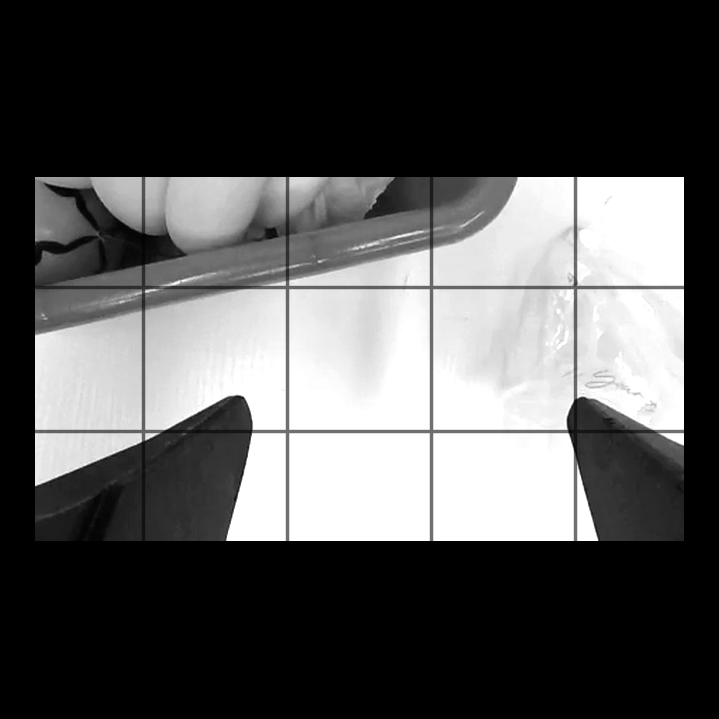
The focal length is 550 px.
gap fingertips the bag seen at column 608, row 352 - 26.9 cm
